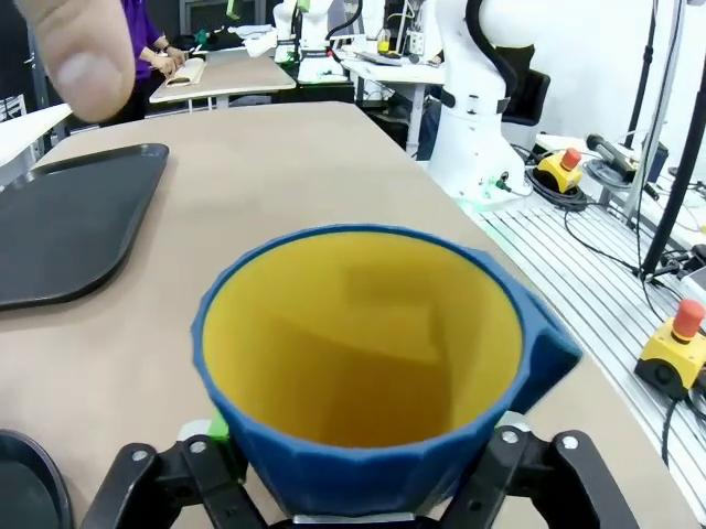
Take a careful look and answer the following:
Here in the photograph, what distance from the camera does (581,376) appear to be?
0.726 ft

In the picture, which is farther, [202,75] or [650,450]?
[202,75]

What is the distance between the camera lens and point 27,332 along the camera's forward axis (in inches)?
8.76

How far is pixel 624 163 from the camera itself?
30.09 inches

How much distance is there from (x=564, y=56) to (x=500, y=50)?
246.5 cm

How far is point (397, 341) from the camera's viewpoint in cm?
13.4

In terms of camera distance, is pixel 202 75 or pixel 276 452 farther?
pixel 202 75

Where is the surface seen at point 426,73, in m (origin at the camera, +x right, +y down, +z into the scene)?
(0.365, -0.976, 1.781)

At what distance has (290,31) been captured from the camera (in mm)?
2106

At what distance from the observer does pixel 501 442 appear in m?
0.091

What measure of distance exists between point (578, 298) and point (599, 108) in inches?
97.14

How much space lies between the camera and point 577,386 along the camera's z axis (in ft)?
0.704

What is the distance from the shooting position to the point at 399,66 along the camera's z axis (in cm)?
187.5

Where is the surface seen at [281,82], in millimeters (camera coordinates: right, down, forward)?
(-288, -774, 1492)

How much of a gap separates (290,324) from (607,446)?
19.0 centimetres

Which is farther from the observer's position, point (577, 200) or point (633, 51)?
point (633, 51)

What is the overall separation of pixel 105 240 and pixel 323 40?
1550mm

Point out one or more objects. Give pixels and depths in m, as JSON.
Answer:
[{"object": "blue mug", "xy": [364, 365], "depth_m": 0.140}]
